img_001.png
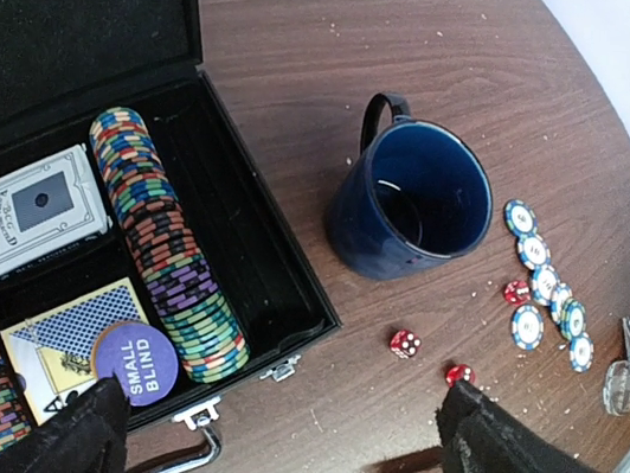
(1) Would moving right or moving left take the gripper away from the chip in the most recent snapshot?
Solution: left
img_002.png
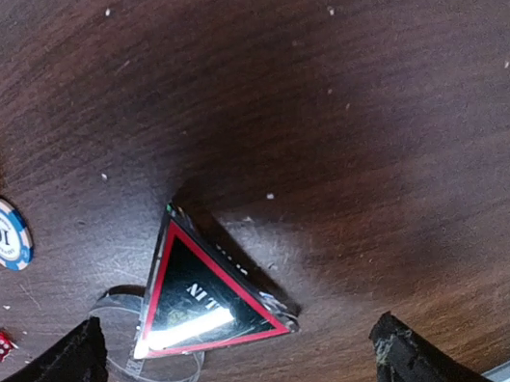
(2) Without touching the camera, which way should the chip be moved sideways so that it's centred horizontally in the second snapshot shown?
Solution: right
